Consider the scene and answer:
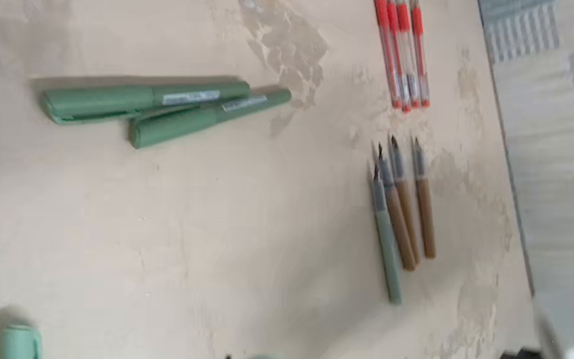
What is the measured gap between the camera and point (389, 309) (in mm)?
415

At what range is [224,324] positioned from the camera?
10.78 inches

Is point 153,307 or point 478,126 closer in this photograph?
point 153,307

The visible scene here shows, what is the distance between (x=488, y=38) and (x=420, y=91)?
1.160 ft

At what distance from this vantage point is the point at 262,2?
33.0 cm

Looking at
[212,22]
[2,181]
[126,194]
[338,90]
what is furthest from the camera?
[338,90]

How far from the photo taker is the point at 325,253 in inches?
13.93

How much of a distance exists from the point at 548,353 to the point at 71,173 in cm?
23.8

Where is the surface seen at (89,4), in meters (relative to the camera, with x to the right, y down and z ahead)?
(-0.110, -0.091, 0.226)

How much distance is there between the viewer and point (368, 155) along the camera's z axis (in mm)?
419

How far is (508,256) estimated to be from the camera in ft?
2.220

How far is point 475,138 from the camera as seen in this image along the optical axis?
636 mm

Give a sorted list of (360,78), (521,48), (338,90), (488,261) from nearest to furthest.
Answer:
(338,90) → (360,78) → (488,261) → (521,48)

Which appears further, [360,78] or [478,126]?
[478,126]

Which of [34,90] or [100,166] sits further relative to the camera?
[100,166]

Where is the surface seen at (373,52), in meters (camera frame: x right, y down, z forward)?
(0.089, -0.126, 0.449)

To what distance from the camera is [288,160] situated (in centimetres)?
33.3

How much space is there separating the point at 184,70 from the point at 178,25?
0.028 metres

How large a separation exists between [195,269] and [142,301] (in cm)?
3.7

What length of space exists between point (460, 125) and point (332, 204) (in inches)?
12.66

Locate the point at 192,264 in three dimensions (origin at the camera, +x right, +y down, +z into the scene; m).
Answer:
(-0.058, 0.047, 0.260)

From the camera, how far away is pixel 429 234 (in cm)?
47.8

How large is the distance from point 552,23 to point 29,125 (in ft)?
2.551
